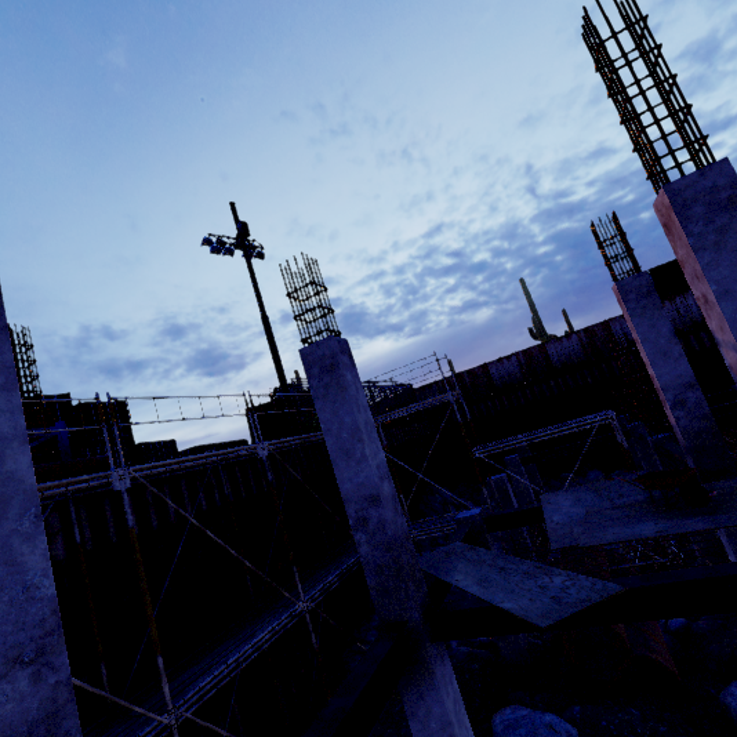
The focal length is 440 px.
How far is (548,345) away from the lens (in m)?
30.8

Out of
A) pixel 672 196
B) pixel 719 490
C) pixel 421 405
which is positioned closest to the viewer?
pixel 672 196

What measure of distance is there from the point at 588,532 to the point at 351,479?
3.95 metres

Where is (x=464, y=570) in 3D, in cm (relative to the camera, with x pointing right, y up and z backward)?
(155, -333, -727)

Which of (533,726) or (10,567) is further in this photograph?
(533,726)

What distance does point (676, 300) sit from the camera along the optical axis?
92.3 ft

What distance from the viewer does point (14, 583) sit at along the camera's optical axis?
2141 millimetres

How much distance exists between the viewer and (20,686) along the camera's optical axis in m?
2.02

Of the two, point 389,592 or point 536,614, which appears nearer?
point 536,614

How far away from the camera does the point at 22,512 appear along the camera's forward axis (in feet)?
7.49

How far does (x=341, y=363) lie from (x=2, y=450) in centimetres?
468

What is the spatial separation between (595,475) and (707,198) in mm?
22172

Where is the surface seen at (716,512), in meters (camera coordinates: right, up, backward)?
(4.86, -2.04, -6.44)

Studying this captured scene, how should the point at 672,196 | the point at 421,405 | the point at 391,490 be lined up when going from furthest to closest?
the point at 421,405 → the point at 391,490 → the point at 672,196

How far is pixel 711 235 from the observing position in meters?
4.92

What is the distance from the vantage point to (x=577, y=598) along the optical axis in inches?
205

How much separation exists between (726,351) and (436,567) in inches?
211

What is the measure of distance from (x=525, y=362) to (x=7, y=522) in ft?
97.4

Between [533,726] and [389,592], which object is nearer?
[389,592]

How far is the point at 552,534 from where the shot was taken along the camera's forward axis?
7792mm

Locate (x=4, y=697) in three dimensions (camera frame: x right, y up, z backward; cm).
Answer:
(-171, -155, -195)

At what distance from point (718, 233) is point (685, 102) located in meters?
1.54

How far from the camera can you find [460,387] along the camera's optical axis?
33.0 metres
